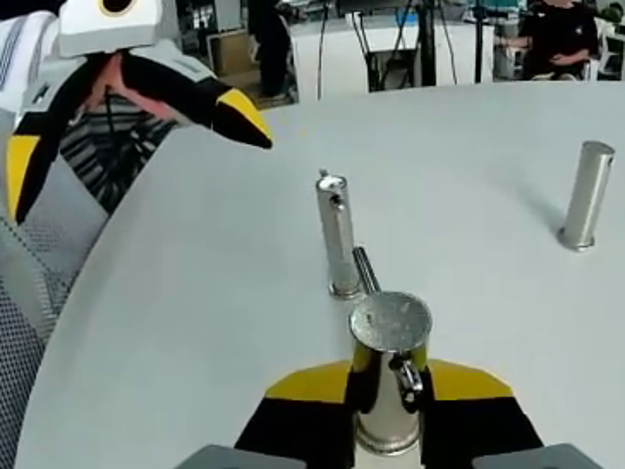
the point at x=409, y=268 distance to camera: 19.3 centimeters
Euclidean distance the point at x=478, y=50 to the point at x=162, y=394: 189.1 centimeters
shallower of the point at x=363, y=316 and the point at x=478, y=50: the point at x=363, y=316
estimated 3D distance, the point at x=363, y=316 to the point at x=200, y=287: 14.6 centimeters
